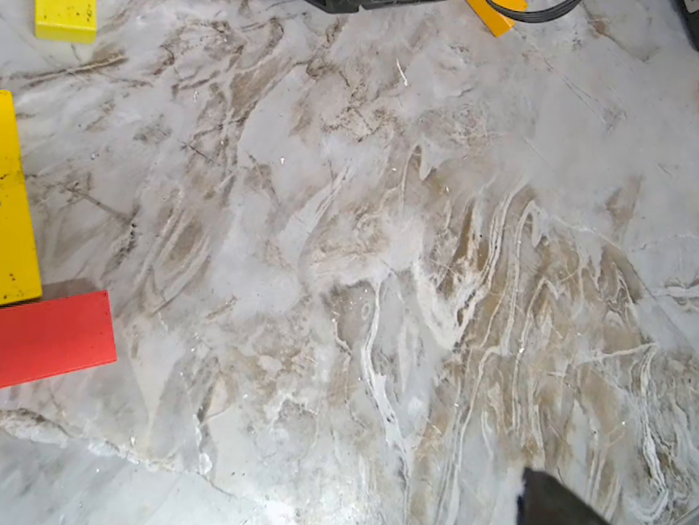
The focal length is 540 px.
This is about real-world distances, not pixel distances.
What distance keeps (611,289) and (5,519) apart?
395 millimetres

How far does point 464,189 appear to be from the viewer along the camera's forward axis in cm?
37.0

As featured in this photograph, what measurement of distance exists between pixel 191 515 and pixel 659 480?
0.320 metres

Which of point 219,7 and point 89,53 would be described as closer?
point 89,53

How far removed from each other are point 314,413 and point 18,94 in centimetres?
21.0

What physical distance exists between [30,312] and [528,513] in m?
0.194

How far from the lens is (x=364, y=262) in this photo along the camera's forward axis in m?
0.319

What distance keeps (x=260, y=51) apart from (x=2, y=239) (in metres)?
0.173

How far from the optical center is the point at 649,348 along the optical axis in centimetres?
43.7

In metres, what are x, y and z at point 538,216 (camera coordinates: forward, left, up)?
(0.402, -0.125, 0.032)

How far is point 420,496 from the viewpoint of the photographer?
1.038 feet

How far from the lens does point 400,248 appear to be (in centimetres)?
33.5

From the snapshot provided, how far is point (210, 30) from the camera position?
28.8 cm

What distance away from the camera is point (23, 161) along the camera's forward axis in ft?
0.744

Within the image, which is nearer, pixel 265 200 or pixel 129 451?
pixel 129 451

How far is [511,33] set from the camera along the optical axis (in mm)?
422

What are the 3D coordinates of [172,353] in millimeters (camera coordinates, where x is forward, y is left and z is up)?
(253, 85, -41)

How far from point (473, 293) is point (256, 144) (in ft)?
0.531

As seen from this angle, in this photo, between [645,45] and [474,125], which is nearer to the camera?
[474,125]

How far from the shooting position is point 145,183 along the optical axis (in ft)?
0.841

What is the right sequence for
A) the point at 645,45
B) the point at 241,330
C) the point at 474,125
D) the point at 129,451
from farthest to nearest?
the point at 645,45 → the point at 474,125 → the point at 241,330 → the point at 129,451

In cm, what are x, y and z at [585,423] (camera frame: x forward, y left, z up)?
(39.2, -14.4, -9.3)

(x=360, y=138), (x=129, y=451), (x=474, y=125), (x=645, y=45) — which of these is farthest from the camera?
(x=645, y=45)
